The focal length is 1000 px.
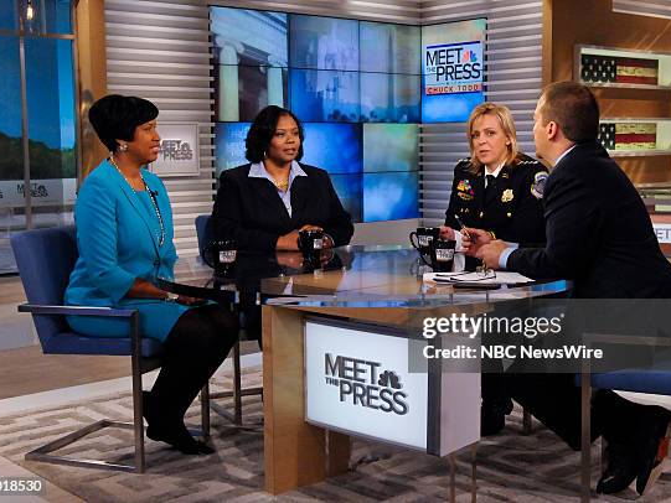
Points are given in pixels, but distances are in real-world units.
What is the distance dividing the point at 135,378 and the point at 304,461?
0.65 meters

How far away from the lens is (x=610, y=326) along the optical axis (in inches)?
116

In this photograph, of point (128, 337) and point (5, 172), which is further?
point (5, 172)

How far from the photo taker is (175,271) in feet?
11.5

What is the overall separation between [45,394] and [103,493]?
1.59 meters

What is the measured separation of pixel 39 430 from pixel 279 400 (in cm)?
138

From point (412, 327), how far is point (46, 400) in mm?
2347

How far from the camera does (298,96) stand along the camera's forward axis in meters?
9.28

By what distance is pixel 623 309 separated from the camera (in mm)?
2920

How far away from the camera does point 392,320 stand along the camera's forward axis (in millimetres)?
3128

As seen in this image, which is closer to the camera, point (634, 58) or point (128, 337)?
point (128, 337)

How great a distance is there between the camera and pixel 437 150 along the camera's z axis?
1032 cm

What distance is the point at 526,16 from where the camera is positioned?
9.15 meters

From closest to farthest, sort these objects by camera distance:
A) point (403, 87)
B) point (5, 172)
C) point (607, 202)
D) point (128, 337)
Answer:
1. point (607, 202)
2. point (128, 337)
3. point (5, 172)
4. point (403, 87)

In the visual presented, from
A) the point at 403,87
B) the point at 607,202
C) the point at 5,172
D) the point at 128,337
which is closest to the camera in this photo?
the point at 607,202

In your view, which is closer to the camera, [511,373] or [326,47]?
[511,373]

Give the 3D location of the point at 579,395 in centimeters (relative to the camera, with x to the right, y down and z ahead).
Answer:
(77, 46, 316)

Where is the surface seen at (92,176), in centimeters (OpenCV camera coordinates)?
(-87, -27, 360)

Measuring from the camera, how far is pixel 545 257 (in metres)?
2.97

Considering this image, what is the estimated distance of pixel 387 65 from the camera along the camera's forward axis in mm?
10029

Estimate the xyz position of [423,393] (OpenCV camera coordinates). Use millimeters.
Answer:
(253, 409, 2876)

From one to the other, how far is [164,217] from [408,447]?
1.42 metres

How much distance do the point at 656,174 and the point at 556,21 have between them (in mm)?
2024
